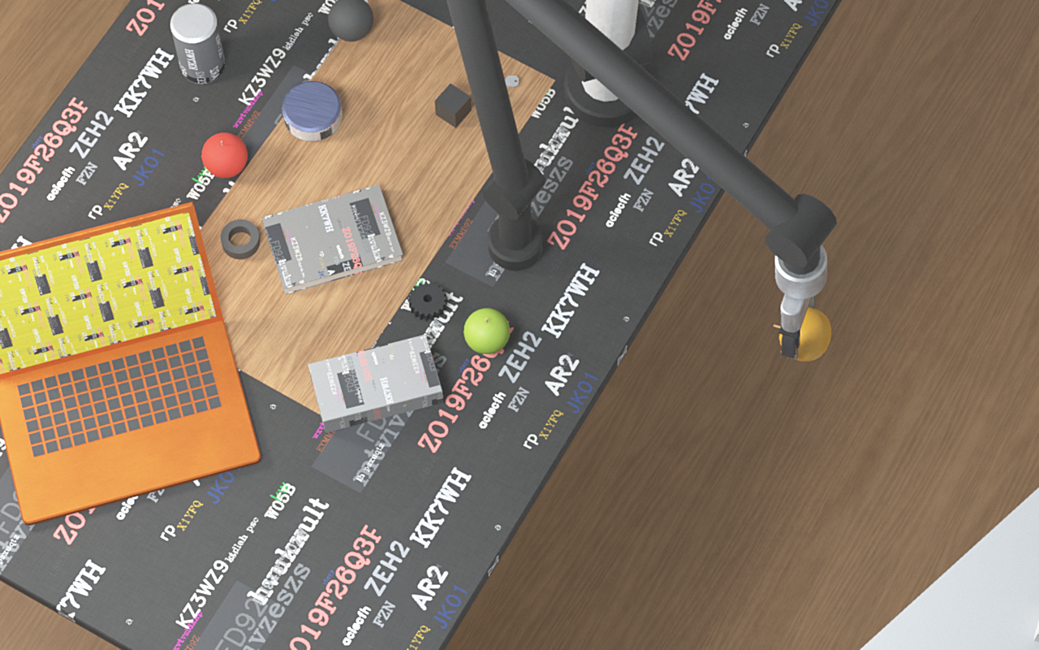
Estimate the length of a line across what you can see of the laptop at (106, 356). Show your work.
Physical span ≈ 36.3 cm
Edge pixels: (73, 233), (143, 494)
Apparent span = √((143 - 73)² + (494 - 233)²) = 270 px
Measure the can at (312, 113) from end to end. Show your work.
Physical span ≈ 9.0 cm
Edge pixels: (312, 81), (312, 140)
Apparent span = 140 - 81 = 59 px
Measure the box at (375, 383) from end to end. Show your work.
Physical span ≈ 16.7 cm
Edge pixels: (317, 398), (435, 368)
Apparent span = √((435 - 317)² + (398 - 368)²) = 122 px
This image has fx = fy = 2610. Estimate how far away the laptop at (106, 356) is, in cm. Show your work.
Distance = focal length · physical span / apparent span = 2610 · 36.3 / 270 = 350.9 cm
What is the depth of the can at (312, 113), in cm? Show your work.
Distance = focal length · physical span / apparent span = 2610 · 9.0 / 59 = 398.1 cm
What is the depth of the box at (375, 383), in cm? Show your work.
Distance = focal length · physical span / apparent span = 2610 · 16.7 / 122 = 357.3 cm
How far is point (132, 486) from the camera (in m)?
3.53
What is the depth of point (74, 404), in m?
3.58
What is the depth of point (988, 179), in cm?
462.1
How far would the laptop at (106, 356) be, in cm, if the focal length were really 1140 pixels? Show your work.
Distance = focal length · physical span / apparent span = 1140 · 36.3 / 270 = 153.3 cm
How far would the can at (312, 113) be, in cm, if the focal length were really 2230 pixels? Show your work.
Distance = focal length · physical span / apparent span = 2230 · 9.0 / 59 = 340.2 cm
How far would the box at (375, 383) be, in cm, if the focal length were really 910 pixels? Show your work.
Distance = focal length · physical span / apparent span = 910 · 16.7 / 122 = 124.6 cm
